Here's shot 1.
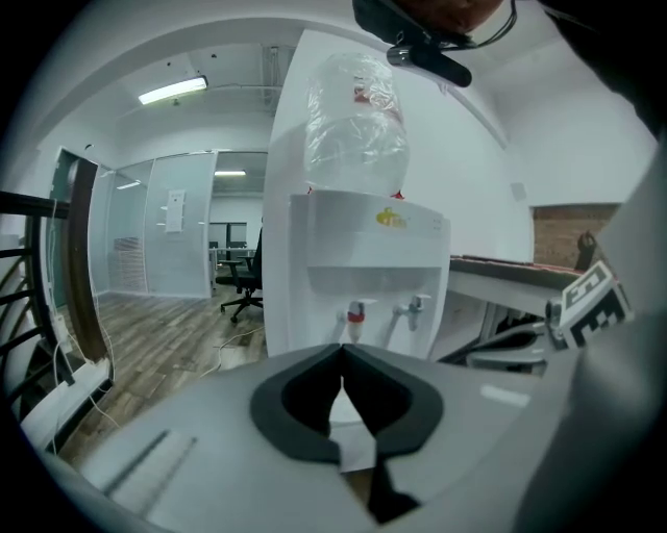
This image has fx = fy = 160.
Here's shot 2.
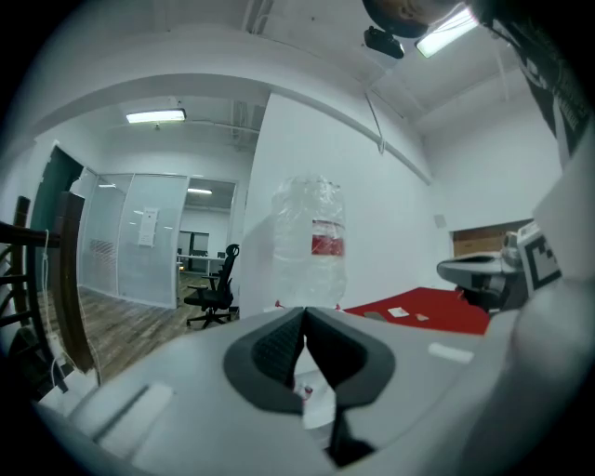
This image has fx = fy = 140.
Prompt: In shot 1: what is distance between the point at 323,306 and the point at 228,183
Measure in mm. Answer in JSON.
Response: {"value_mm": 5452}

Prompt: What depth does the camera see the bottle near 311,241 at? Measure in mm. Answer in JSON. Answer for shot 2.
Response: {"value_mm": 379}

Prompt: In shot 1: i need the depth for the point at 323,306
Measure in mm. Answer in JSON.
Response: {"value_mm": 239}

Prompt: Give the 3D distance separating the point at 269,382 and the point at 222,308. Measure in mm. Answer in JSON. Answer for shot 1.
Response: {"value_mm": 2082}

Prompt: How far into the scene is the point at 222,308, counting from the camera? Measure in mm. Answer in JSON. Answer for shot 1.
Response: {"value_mm": 1603}

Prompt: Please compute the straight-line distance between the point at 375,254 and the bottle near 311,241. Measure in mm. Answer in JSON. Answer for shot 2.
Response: {"value_mm": 701}

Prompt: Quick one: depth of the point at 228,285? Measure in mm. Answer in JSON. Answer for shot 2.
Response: {"value_mm": 1644}

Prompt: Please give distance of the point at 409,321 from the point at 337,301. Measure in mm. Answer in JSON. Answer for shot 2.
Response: {"value_mm": 473}

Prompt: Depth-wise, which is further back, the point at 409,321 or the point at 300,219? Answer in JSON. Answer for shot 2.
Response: {"value": "point at 409,321"}

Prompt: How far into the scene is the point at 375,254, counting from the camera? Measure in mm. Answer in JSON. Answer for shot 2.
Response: {"value_mm": 878}

